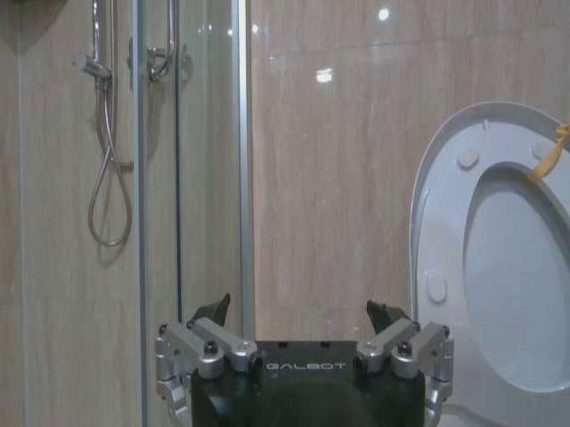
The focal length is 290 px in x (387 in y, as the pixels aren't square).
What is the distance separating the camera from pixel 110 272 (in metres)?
0.944

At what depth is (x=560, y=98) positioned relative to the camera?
76.2 centimetres

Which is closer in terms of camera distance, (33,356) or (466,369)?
(466,369)

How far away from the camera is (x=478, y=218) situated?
558mm

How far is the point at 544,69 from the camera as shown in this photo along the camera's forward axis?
76.9cm

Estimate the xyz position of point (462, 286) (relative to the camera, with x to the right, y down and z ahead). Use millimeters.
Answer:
(312, 89, 502)

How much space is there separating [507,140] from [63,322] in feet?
4.316

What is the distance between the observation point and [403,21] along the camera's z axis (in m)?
0.842

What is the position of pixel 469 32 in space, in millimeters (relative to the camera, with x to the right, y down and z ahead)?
(523, -398, 803)

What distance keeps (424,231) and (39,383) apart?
1.258 m

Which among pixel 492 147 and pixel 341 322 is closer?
pixel 492 147

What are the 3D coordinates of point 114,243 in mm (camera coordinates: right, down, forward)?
(-559, 60, 931)

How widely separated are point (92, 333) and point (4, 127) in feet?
2.040

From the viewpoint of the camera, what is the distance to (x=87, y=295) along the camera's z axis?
0.957 meters

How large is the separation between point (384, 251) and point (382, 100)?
336 millimetres

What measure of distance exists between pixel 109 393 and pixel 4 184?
657mm

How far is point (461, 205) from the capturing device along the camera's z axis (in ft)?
1.761

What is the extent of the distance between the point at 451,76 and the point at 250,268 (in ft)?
2.387

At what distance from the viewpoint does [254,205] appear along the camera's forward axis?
0.921m

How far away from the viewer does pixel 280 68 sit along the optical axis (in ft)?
3.006
